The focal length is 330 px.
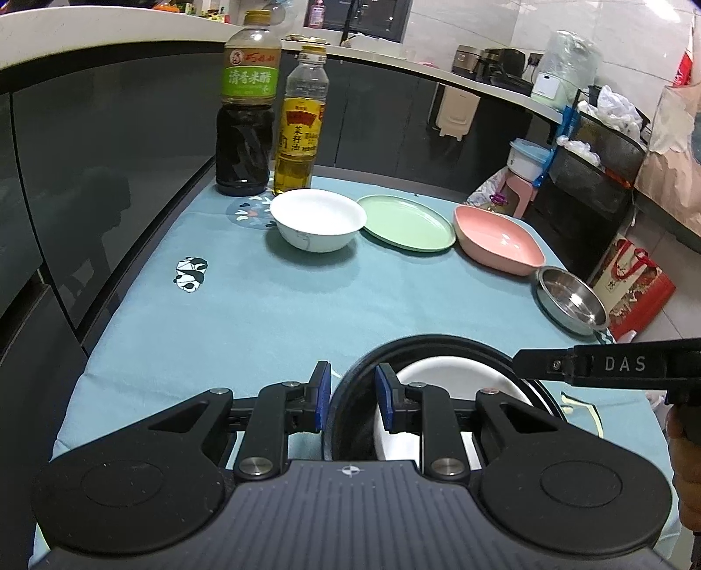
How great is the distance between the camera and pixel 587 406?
0.827 feet

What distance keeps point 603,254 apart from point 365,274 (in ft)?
3.942

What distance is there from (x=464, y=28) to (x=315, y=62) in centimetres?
209.4

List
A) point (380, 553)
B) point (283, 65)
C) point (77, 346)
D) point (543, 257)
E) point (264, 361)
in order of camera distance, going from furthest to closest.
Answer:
point (283, 65) → point (543, 257) → point (77, 346) → point (264, 361) → point (380, 553)

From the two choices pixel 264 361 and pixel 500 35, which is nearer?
pixel 264 361

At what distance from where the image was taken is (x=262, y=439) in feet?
0.229

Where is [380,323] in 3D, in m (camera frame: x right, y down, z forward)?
(0.028, 0.026, 0.290)

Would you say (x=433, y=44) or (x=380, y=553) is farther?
(x=433, y=44)

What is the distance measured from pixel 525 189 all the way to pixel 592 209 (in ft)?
1.117

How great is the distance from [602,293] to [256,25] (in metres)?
1.235

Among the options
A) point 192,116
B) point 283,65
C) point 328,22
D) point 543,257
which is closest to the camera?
point 543,257

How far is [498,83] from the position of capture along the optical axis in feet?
4.015

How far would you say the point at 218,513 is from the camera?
0.045 m

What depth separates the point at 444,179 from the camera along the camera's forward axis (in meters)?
1.752

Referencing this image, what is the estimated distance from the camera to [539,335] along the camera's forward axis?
32.1 centimetres

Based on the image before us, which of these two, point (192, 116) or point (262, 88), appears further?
point (192, 116)

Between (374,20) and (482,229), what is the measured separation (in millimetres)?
2003

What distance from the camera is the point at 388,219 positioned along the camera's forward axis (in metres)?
0.440

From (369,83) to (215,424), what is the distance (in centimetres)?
172.3

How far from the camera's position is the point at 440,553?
3.7 centimetres

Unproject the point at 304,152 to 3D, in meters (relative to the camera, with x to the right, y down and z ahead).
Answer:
(-0.058, -0.184, 0.396)

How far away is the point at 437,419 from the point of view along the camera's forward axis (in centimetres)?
8.1

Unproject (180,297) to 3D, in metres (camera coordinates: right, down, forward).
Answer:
(-0.151, 0.003, 0.266)
